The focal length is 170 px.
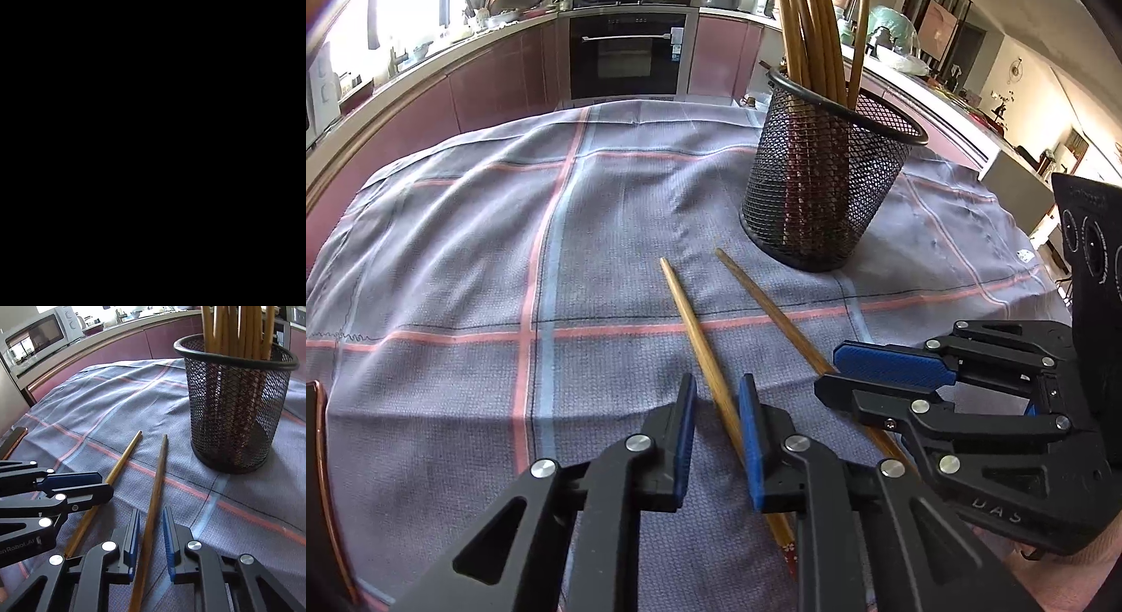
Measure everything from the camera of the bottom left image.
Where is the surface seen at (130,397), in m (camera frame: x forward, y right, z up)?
(0.247, -0.034, 0.093)

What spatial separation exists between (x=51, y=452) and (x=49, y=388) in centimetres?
49.5

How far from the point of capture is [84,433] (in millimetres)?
218

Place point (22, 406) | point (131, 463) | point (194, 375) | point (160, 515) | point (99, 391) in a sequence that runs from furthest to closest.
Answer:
point (22, 406)
point (99, 391)
point (131, 463)
point (160, 515)
point (194, 375)

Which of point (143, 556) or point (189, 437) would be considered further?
point (189, 437)

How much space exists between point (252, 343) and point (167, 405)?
13.4 centimetres

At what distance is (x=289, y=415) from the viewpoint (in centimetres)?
16.3

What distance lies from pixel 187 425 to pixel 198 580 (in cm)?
15.6

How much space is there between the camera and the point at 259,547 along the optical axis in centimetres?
9.2

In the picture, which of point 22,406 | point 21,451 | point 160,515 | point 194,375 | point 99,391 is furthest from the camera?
point 22,406

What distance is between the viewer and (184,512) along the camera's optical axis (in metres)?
0.12

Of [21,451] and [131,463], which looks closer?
[131,463]

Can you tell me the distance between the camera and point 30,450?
23.1 centimetres

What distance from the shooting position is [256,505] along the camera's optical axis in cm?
11.2

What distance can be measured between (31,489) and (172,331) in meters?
1.33

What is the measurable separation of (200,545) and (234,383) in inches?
3.45

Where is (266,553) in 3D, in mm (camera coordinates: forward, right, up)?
(87, 79, -64)

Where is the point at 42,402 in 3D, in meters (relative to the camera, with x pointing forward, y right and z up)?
(0.353, -0.277, 0.148)

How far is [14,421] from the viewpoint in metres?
0.41

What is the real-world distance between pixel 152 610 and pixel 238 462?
12.8 cm

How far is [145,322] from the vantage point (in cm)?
77.9

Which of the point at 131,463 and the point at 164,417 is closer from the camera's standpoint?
the point at 131,463

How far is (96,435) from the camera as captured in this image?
0.21 metres
